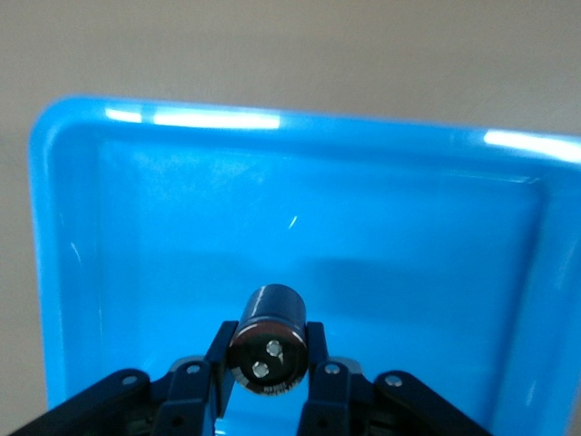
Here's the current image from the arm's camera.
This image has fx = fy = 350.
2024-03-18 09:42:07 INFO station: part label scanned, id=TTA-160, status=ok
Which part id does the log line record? The log line records the part id TTA-160.
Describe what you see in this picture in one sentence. Your two black gripper fingers hold a dark cylindrical part with two shiny metal terminals on its end, above a glossy blue tray on a plain beige-grey surface.
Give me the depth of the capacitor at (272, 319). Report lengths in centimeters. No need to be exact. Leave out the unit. 13
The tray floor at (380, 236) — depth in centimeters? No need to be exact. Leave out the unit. 22
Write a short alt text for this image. A black gripper holding a dark cylindrical component over a blue tray.
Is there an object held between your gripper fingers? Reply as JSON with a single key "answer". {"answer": "yes"}
